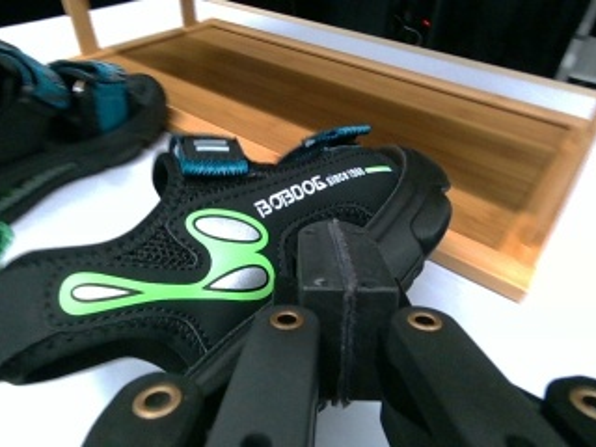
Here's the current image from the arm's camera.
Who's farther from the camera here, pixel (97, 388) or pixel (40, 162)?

pixel (40, 162)

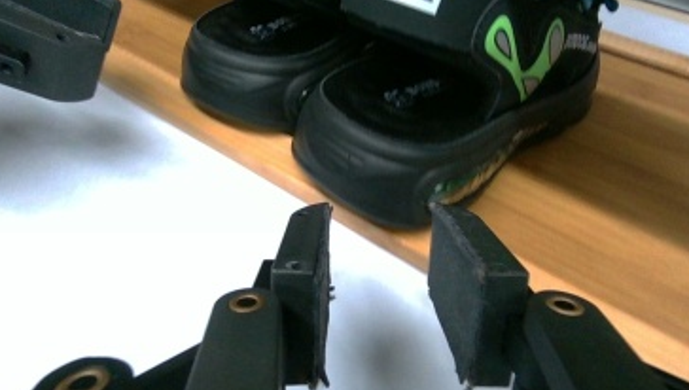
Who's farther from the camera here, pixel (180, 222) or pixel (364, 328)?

pixel (180, 222)

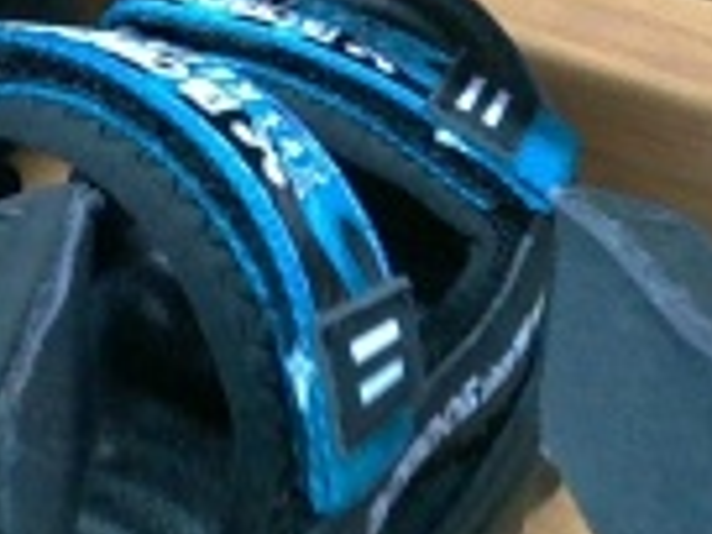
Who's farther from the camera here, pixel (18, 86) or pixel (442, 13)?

pixel (442, 13)

